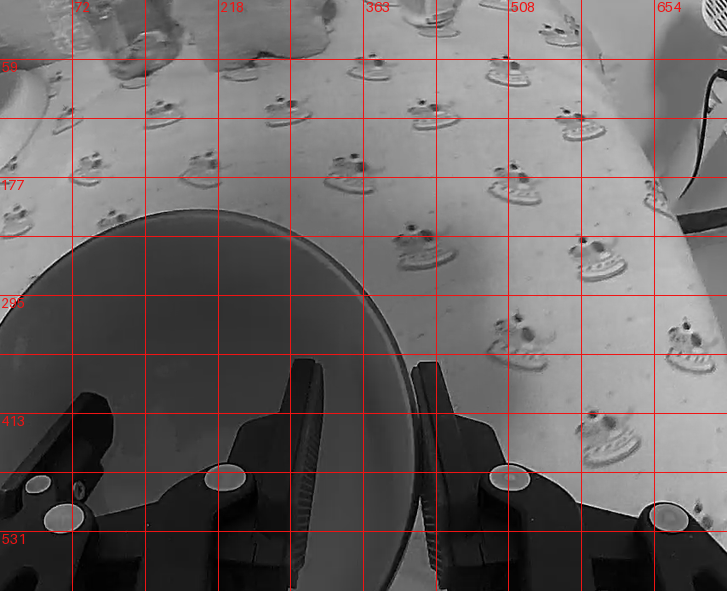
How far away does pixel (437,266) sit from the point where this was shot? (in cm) Roughly 32.9 centimeters from the viewpoint.
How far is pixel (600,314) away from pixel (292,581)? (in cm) Around 28.1 centimeters, point to point.
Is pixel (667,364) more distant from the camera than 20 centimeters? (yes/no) yes
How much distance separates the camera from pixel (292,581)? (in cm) Close to 7.2 centimeters.
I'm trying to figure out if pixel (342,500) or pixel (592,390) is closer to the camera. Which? Pixel (342,500) is closer to the camera.
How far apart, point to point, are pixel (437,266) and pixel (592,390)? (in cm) Best guess: 12.4 centimeters.
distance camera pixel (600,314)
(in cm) Roughly 30.3 centimeters from the viewpoint.
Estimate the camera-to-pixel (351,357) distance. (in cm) It's roughly 12.4 centimeters from the lens.
